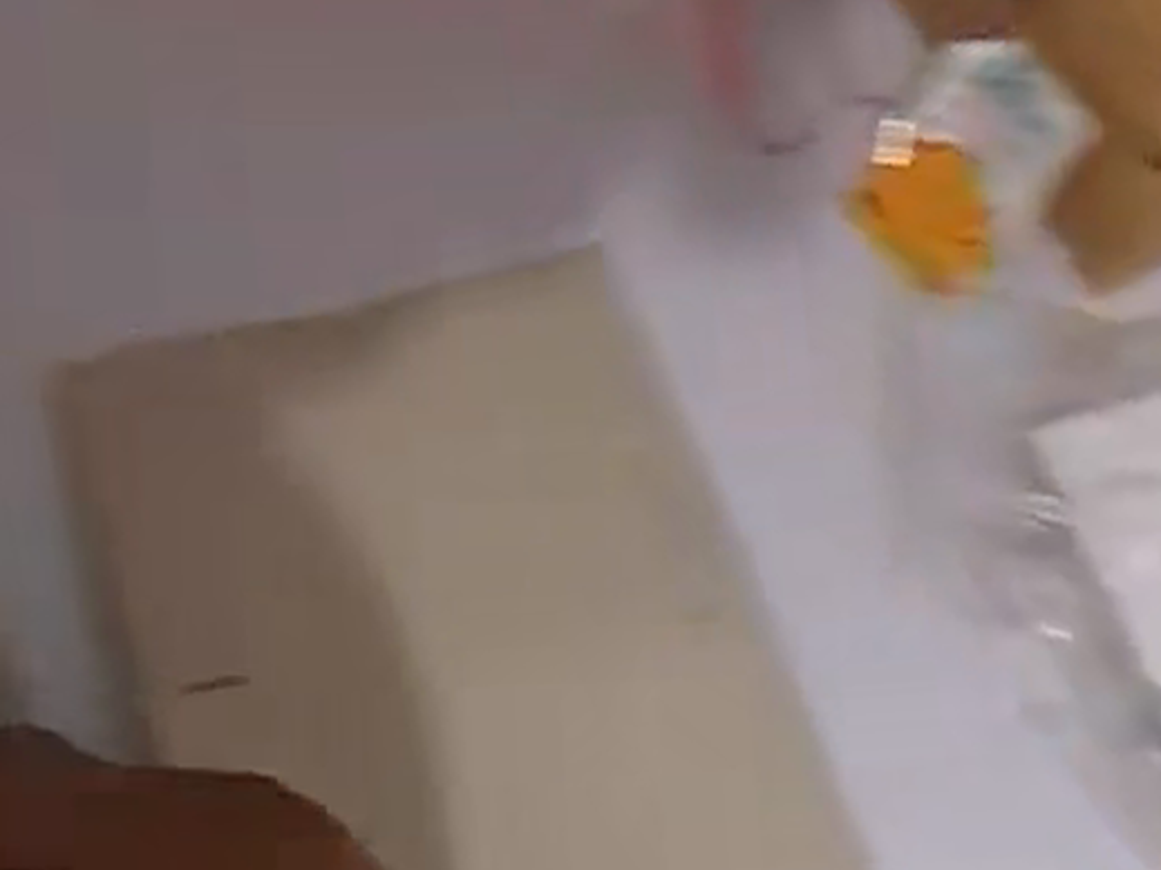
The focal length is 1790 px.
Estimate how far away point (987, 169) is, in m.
0.791
